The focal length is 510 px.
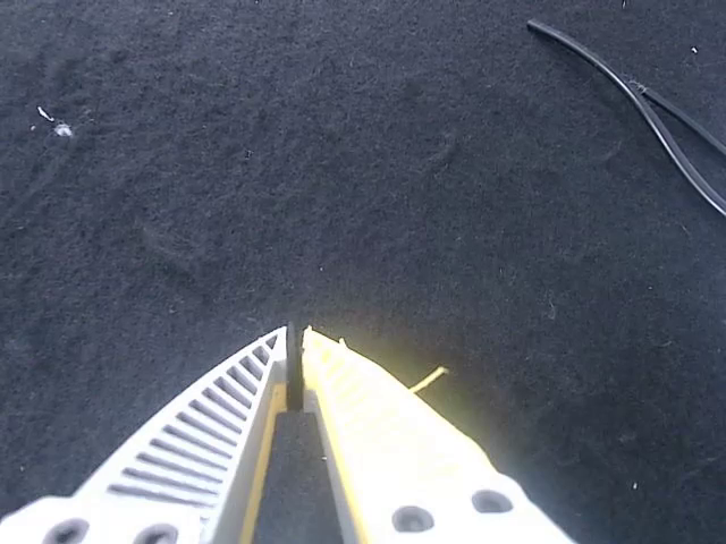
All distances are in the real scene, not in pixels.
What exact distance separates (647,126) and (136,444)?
0.683ft

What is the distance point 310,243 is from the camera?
18.0cm

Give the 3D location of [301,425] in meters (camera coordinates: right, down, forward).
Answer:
(-0.015, 0.048, 0.155)

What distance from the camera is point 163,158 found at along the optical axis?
0.19 metres

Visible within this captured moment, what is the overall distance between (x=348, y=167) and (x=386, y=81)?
0.04 meters

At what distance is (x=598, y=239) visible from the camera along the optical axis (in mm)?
181

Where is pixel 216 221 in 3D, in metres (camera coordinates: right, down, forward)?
(-0.048, -0.015, 0.183)

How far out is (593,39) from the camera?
22.2cm

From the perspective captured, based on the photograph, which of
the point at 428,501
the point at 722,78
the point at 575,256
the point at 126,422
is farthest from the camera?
the point at 722,78

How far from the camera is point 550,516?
14.5cm

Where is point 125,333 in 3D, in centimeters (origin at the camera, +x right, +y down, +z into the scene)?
(-7.2, 2.2, 16.6)

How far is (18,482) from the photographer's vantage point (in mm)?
148

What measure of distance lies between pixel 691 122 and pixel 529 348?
11.9 cm

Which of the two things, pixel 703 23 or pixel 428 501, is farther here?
pixel 703 23

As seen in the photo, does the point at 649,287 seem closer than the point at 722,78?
Yes

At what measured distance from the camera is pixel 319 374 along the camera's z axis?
0.375 ft

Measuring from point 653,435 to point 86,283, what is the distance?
0.607 feet

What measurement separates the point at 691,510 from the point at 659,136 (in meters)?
0.13

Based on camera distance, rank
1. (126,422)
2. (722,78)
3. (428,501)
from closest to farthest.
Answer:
(428,501), (126,422), (722,78)

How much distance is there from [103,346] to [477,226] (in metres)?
0.13

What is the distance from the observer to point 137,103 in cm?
20.4

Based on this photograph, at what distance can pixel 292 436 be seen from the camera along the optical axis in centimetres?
15.4
